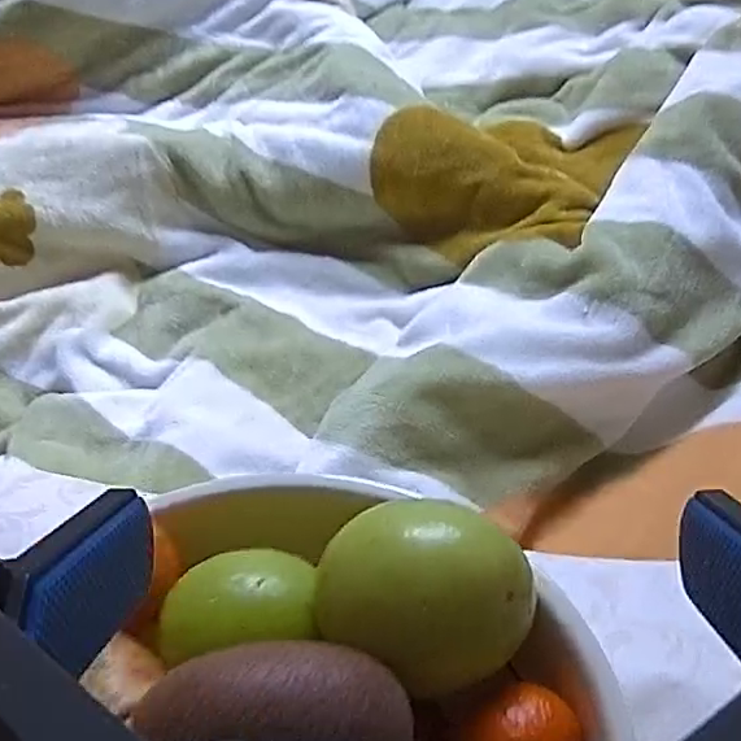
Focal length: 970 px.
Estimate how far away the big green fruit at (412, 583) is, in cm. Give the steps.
Actual size ≈ 5.2 cm
Endpoints: (337, 533), (514, 651)
Apparent size = sqrt((514 - 337)^2 + (651 - 533)^2) = 213 px
Distance = focal length * actual size / apparent size = 970 * 5.2 / 213 = 23.7 cm
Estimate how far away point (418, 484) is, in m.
0.460
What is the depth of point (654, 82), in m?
0.705
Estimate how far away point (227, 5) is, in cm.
82.4
